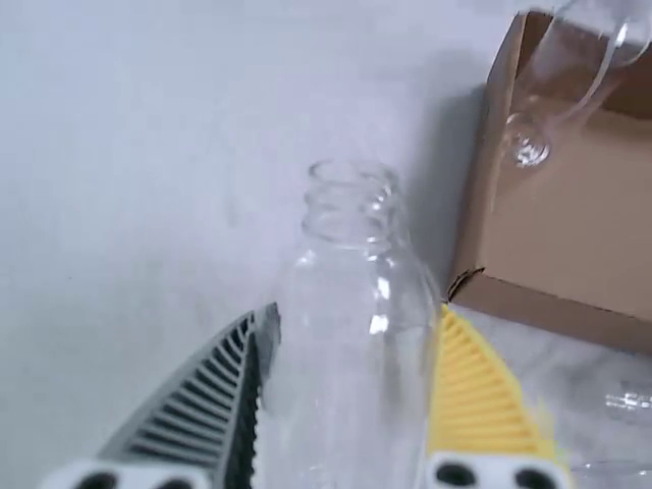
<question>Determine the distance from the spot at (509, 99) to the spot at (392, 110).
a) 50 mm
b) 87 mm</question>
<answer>b) 87 mm</answer>
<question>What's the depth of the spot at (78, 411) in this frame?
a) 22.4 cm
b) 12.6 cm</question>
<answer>a) 22.4 cm</answer>
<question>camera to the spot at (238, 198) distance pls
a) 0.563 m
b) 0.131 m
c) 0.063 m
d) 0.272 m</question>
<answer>d) 0.272 m</answer>
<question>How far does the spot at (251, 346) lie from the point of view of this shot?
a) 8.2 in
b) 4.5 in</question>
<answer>b) 4.5 in</answer>
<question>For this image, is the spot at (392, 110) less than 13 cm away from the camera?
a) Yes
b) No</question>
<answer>b) No</answer>
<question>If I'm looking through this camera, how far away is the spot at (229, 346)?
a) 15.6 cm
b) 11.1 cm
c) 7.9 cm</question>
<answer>b) 11.1 cm</answer>
